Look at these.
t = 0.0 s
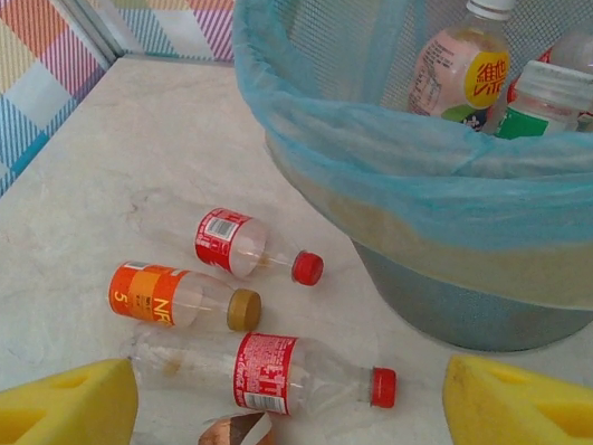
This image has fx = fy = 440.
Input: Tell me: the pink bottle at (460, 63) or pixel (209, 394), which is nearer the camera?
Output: the pink bottle at (460, 63)
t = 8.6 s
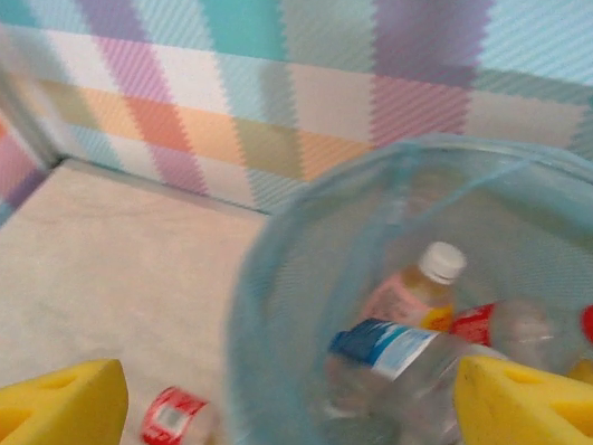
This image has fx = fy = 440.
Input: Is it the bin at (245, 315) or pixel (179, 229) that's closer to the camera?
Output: the bin at (245, 315)
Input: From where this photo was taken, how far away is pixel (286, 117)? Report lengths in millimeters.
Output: 498 mm
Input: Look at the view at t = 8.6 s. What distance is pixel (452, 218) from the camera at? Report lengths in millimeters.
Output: 340 mm
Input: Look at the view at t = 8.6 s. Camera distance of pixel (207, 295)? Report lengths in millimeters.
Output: 578 mm
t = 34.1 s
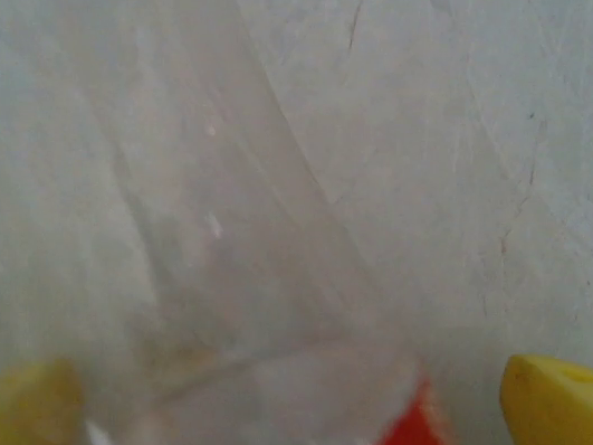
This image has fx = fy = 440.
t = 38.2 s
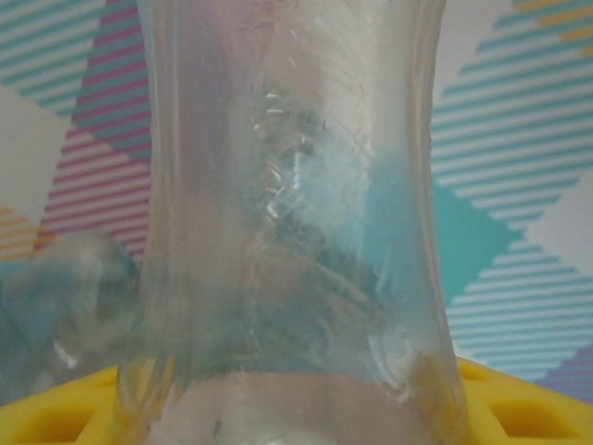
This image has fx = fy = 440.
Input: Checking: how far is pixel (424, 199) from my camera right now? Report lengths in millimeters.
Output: 254 mm
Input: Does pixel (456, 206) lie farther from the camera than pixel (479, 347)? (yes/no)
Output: no
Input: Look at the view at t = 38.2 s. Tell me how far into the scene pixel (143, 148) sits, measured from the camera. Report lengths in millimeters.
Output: 264 mm
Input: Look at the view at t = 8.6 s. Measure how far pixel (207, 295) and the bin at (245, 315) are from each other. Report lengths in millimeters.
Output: 348 mm
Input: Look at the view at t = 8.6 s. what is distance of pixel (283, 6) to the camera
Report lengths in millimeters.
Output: 389 mm
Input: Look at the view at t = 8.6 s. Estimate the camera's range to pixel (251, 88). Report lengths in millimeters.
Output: 484 mm
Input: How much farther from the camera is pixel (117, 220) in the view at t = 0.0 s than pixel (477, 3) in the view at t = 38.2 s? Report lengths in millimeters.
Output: 369 mm
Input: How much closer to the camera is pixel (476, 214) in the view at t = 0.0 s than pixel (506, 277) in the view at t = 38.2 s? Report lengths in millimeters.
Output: 134 mm
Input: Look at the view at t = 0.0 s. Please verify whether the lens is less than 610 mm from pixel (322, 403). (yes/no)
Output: yes
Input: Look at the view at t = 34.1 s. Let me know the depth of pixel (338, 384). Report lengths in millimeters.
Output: 101 mm
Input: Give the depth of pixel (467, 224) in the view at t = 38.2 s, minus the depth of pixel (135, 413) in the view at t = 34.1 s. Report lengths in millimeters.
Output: 159 mm
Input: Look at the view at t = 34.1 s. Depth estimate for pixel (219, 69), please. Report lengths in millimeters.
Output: 106 mm
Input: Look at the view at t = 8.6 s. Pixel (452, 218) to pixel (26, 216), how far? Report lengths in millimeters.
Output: 670 mm
